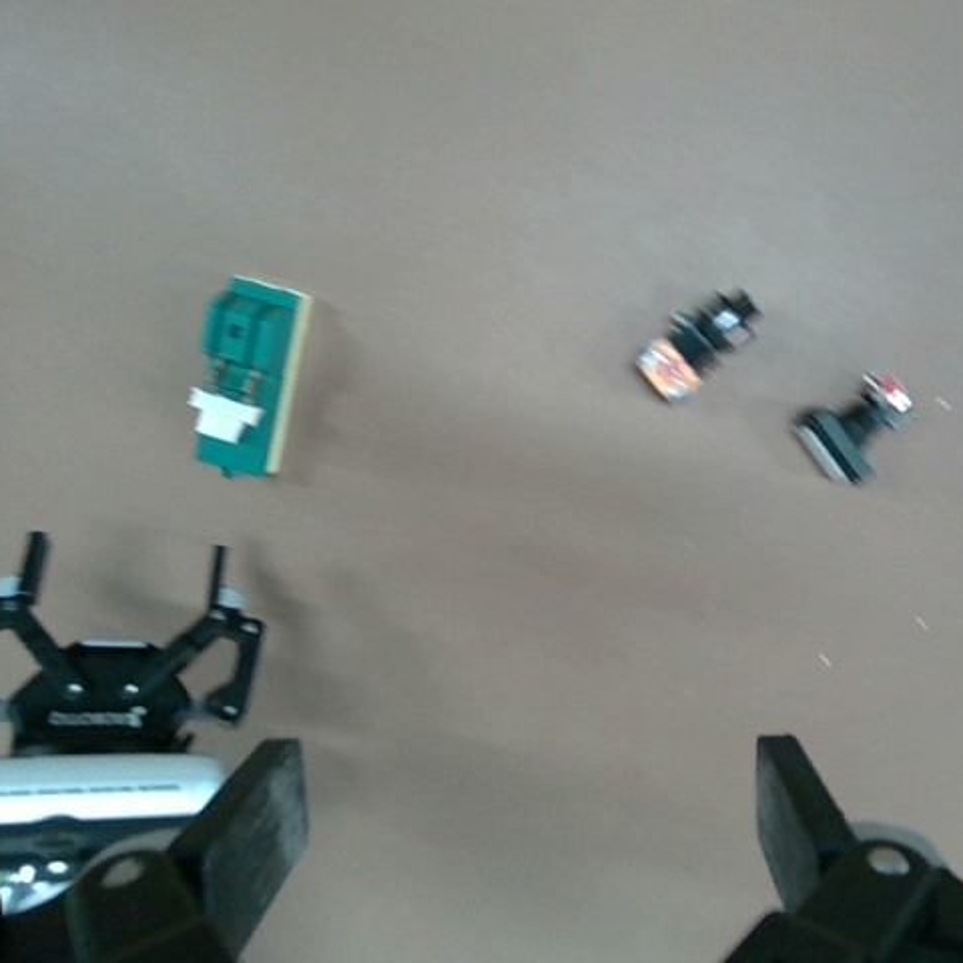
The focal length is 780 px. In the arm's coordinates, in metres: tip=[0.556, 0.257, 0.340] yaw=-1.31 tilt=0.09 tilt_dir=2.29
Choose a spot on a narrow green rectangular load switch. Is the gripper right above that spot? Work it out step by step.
Narrow green rectangular load switch: pixel (257, 322)
Where the gripper would land: (600, 490)
Error right in the picture: about -0.199 m
Error up in the picture: about 0.110 m
Picture right, in the arm's axes = (cos(yaw), sin(yaw)) = (cos(-1.31), sin(-1.31)) = (0.258, -0.966)
Picture up, in the arm's axes = (-sin(yaw), cos(yaw)) = (0.966, 0.258)
Move = error right * picture right + error up * picture up = -0.199 * (0.258, -0.966) + 0.110 * (0.966, 0.258) = (0.055, 0.221) m
Goal = tip + move = (0.556, 0.257) + (0.055, 0.221) = (0.611, 0.478) m
Distance to move = sqrt(0.055^2 + 0.221^2) = 0.228 m
Lined up (within 0.02 m)? 0.228 >= 0.02, so no
